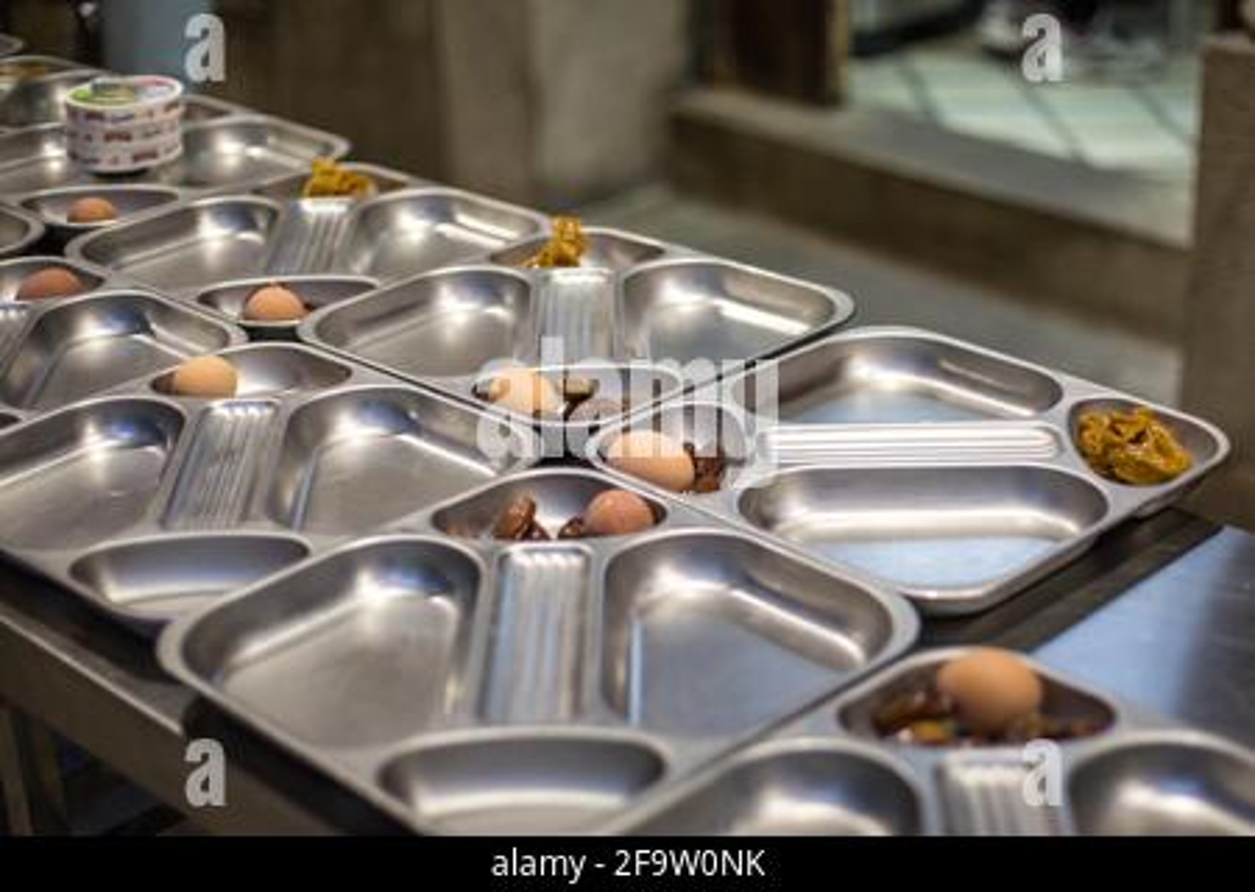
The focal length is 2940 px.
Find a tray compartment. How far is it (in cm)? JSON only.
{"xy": [927, 519], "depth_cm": 162.0}
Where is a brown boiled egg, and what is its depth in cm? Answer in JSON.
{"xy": [991, 689], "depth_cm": 139.0}
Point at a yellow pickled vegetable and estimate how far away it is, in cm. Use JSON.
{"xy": [1130, 447], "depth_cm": 160.9}
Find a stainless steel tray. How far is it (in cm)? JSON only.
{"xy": [534, 659], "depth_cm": 145.7}
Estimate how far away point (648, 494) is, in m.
1.585
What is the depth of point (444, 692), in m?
1.480
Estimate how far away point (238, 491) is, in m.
1.623
